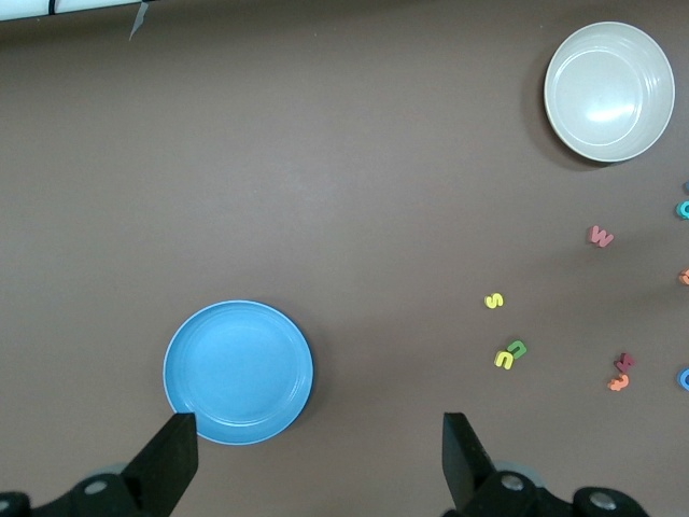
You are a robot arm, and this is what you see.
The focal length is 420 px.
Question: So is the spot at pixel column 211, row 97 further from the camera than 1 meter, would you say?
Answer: no

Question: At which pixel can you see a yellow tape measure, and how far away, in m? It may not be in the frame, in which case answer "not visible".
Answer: not visible

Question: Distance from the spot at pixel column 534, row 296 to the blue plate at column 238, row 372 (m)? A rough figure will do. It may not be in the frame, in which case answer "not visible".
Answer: 0.44 meters

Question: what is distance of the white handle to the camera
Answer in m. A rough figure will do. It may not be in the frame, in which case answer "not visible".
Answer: not visible

